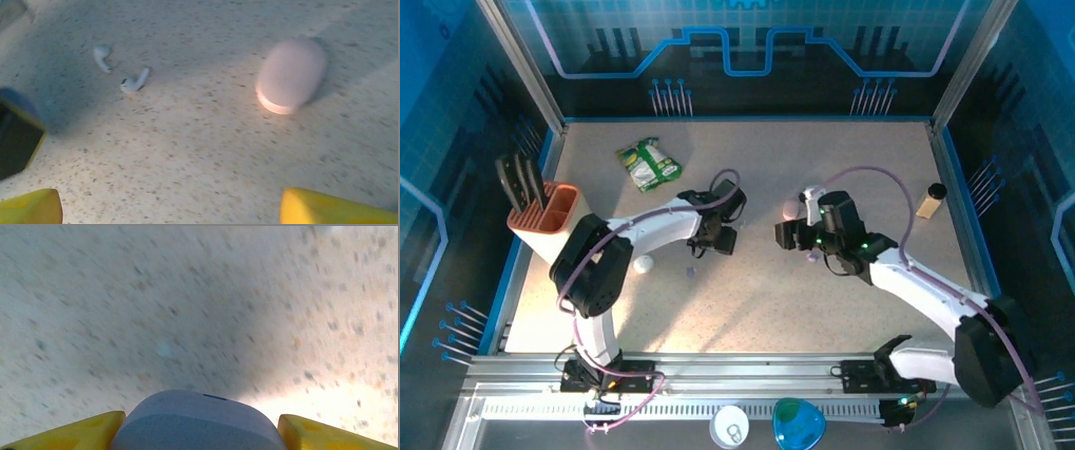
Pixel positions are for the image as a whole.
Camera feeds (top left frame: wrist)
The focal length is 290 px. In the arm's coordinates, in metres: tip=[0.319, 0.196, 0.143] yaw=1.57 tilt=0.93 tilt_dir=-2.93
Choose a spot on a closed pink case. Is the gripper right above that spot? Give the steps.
Closed pink case: at (290, 74)
Where the gripper would land: (218, 220)
Gap right in the picture ~ 0.064 m
Gap up in the picture ~ 0.096 m
Picture right, in the arm's axes = (cos(yaw), sin(yaw)) = (cos(1.57), sin(1.57)) = (0.001, 1.000)
Picture up, in the arm's axes = (-sin(yaw), cos(yaw)) = (-1.000, 0.001)
Move = gap right * picture right + gap up * picture up = 0.064 * (0.001, 1.000) + 0.096 * (-1.000, 0.001) = (-0.096, 0.064) m
New position = tip + move = (0.319, 0.196) + (-0.096, 0.064) = (0.223, 0.260) m
Length of the move = sqrt((-0.096)**2 + 0.064**2) = 0.115 m
Lined up (within 0.02 m)? 0.115 >= 0.02, so no
